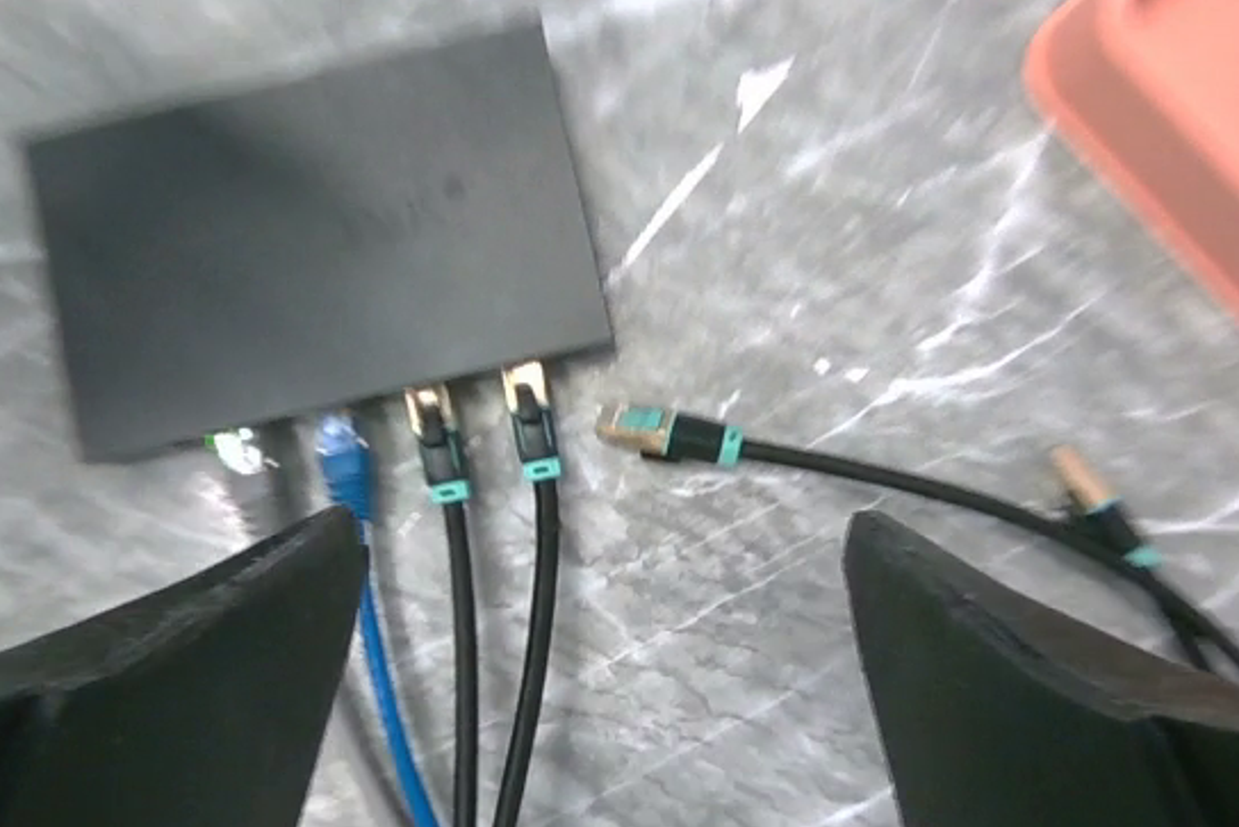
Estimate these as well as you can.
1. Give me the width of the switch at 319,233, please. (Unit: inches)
Close to 3.8 inches.
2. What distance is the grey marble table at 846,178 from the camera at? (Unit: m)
Looks like 0.284 metres.
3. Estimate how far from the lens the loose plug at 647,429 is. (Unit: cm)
Estimated at 26.7 centimetres.
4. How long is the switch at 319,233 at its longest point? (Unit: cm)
15.6 centimetres end to end.
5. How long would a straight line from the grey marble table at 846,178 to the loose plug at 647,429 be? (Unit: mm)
My estimate is 103 millimetres.
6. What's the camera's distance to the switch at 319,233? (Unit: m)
Somewhere near 0.259 metres.
